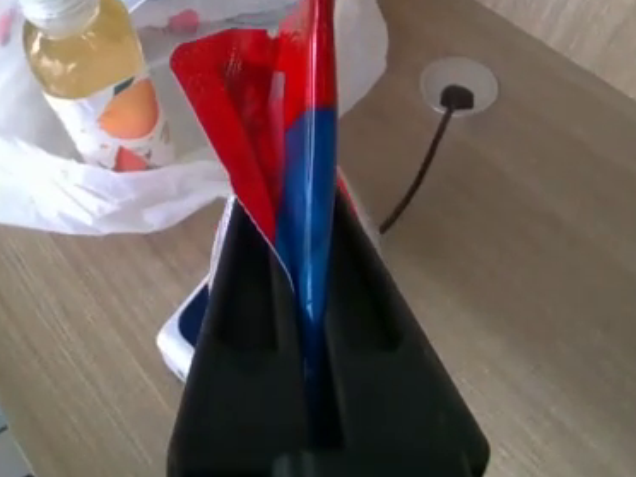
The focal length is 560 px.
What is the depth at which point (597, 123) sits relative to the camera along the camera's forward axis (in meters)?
0.427

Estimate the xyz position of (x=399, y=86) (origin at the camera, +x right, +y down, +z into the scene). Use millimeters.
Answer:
(62, -120, 445)

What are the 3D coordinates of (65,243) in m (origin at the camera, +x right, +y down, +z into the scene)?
(-0.178, 0.004, 0.372)

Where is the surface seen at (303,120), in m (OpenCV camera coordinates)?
(-0.002, -0.018, 0.084)

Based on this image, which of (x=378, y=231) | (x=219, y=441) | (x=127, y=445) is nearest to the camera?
(x=219, y=441)

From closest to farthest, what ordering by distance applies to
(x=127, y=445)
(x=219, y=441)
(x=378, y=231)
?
(x=219, y=441) → (x=127, y=445) → (x=378, y=231)

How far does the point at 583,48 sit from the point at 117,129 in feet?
1.129

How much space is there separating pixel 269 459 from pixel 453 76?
422 mm

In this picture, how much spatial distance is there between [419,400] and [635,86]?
428 millimetres

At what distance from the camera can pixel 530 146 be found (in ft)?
1.384

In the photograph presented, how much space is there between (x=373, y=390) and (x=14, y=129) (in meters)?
0.342

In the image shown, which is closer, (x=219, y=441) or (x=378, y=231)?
(x=219, y=441)

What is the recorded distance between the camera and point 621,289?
378 mm

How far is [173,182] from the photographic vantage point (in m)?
0.325

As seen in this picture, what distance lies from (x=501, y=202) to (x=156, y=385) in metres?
0.260

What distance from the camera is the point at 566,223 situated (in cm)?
39.7

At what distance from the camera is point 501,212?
0.399 m

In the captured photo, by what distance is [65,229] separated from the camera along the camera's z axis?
13.88 inches

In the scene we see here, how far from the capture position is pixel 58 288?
35.8 centimetres

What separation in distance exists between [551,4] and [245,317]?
42.9 centimetres

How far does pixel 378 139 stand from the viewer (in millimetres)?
424

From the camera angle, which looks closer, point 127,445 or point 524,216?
point 127,445
